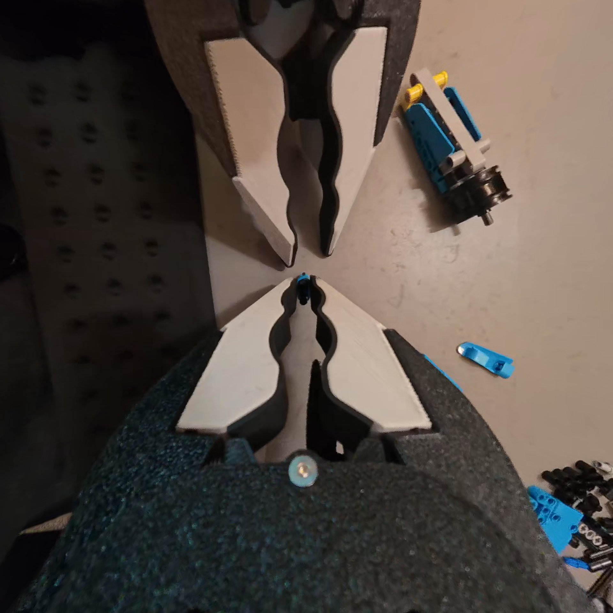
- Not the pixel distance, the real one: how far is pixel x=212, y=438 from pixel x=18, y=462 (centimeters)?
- 17.4 centimeters
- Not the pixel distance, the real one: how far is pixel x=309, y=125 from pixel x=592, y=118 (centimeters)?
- 18.9 centimeters
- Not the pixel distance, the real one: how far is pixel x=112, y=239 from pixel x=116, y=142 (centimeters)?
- 5.3 centimeters
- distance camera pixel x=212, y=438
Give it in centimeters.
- 6.1 centimeters
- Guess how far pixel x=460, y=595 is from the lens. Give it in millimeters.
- 38 millimeters
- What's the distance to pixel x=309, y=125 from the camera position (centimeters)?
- 16.5 centimeters
